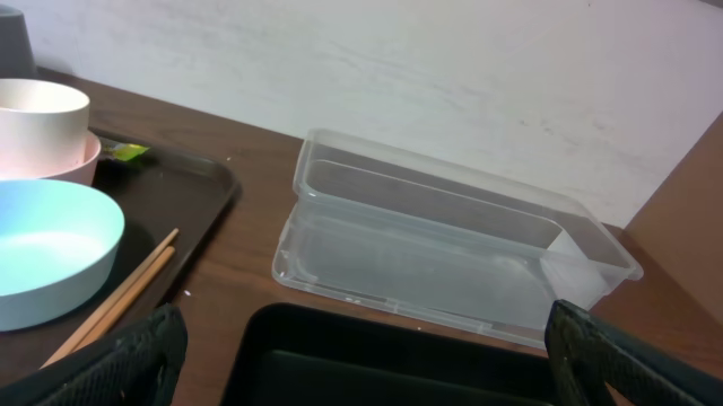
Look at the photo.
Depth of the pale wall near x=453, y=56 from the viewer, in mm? around 524 millimeters
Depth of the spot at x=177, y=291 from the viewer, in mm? around 289 millimeters
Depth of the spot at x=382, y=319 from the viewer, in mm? around 321 millimeters
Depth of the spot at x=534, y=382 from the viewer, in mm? around 283 millimeters
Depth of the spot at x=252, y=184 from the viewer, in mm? around 450 millimeters
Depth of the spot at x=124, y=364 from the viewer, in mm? around 73 millimeters
